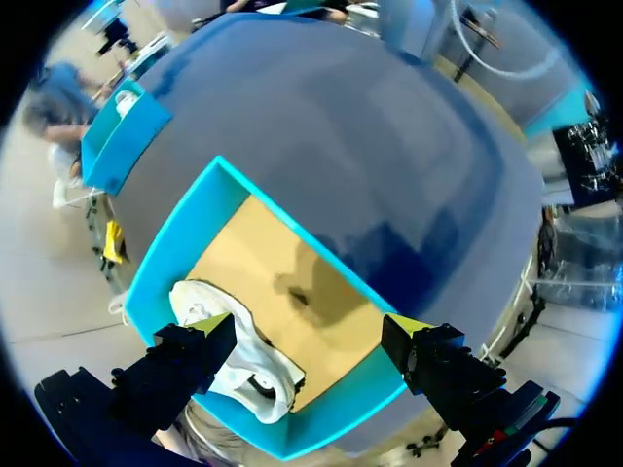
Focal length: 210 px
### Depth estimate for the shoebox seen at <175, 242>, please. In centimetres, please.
26.7 centimetres

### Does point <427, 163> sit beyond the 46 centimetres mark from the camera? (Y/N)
N

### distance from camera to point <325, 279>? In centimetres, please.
33.8 centimetres

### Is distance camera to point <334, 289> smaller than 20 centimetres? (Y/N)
N

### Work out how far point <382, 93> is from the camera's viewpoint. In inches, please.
14.8 inches

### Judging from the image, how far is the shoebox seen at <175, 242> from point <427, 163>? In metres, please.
0.478 metres

